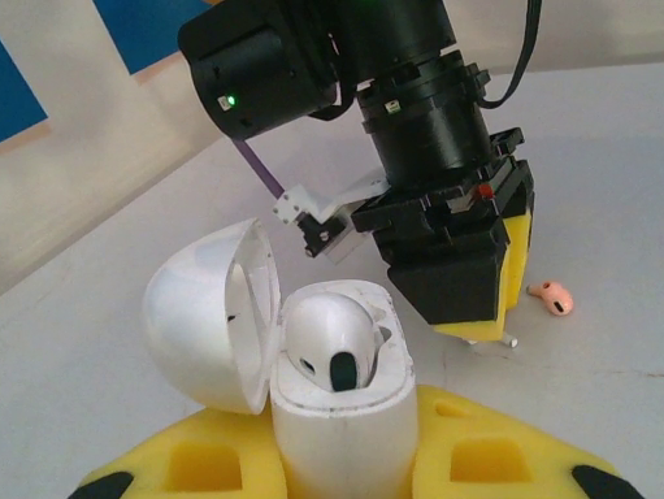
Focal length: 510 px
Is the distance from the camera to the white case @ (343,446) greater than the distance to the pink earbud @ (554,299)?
No
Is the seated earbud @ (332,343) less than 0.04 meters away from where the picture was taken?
No
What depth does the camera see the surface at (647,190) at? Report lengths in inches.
That's 14.6 inches.
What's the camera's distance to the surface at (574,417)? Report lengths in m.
0.250 meters.
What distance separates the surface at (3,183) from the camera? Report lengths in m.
It's about 0.562 meters away.
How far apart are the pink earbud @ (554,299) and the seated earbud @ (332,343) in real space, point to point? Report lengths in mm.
~266 millimeters
